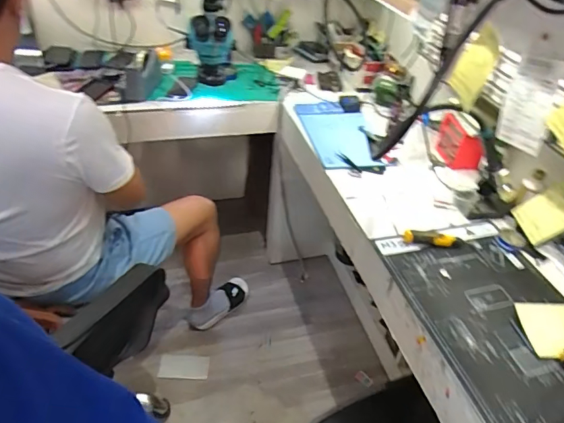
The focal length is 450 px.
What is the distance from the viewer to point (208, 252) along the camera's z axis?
4.774 feet

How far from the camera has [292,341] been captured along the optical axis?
1.662 metres

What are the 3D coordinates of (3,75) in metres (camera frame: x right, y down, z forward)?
(-0.444, -0.218, 0.743)

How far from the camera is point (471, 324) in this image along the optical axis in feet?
2.757

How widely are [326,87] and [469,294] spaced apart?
3.051ft

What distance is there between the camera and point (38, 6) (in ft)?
4.277

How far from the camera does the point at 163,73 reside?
1.381 m

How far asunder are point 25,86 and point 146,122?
0.553 meters

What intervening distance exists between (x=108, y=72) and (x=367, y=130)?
2.517 ft

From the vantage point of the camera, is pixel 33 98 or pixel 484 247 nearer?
pixel 33 98

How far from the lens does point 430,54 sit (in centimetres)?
124.5

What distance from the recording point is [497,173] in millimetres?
1017

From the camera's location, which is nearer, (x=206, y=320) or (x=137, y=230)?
(x=137, y=230)

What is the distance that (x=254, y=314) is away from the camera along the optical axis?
1.742 metres

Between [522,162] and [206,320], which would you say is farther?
[206,320]

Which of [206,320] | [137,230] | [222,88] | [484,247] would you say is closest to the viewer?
[484,247]

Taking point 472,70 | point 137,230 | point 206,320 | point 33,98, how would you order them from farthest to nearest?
1. point 206,320
2. point 137,230
3. point 472,70
4. point 33,98

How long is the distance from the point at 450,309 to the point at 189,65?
1010mm

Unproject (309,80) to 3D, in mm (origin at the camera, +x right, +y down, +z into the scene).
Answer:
(97, -449, 1542)

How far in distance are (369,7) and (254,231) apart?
3.399 ft

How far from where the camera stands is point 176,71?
1380 mm

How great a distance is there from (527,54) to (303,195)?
3.069 ft

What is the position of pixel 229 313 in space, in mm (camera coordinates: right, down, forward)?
(-197, 382, 1703)
